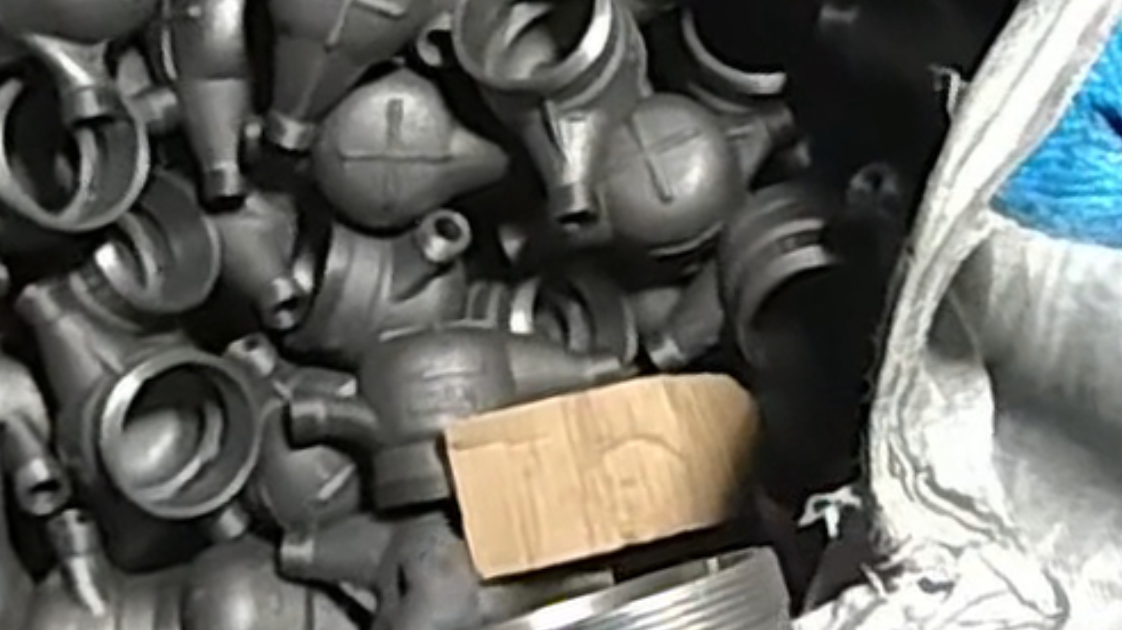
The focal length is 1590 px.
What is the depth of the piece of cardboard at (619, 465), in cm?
76.0
